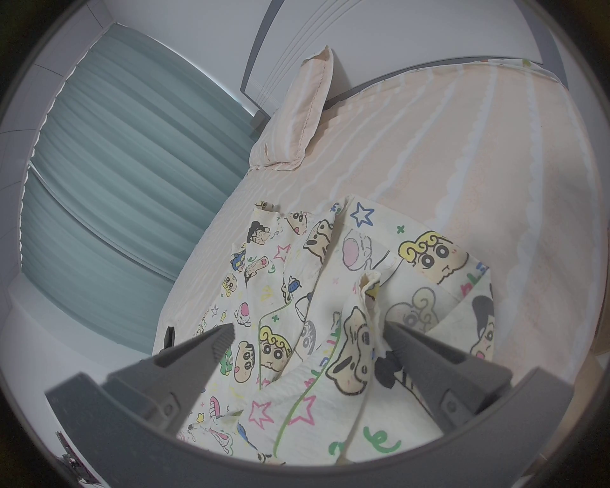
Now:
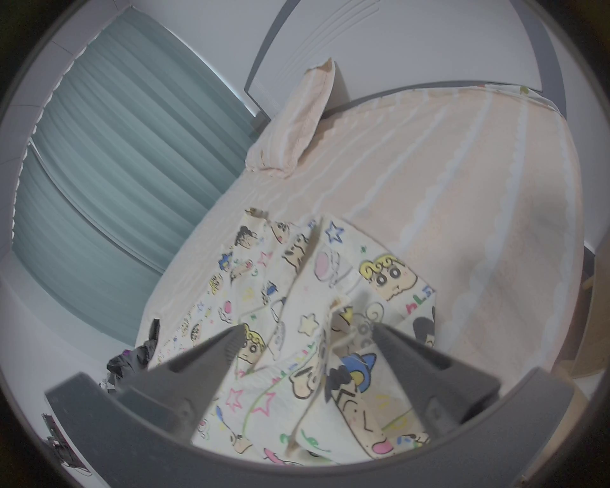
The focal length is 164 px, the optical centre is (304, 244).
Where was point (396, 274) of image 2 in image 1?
[444, 253]
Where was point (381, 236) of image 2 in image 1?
[414, 214]
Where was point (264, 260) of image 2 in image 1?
[281, 255]
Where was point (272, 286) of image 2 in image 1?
[294, 281]
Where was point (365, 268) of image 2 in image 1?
[406, 250]
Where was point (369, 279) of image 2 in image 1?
[412, 262]
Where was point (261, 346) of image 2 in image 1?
[287, 351]
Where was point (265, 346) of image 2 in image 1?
[292, 350]
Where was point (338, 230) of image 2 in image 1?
[367, 211]
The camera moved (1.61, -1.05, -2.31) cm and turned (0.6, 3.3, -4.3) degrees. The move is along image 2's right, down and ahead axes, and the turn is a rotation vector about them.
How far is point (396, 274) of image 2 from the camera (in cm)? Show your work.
Same point in image 1: (444, 253)
Lens distortion: too large to triangulate
Estimated depth ≈ 12.2 cm
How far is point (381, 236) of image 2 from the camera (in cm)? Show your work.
Same point in image 1: (414, 214)
Lens distortion: too large to triangulate
Estimated depth ≈ 16.3 cm
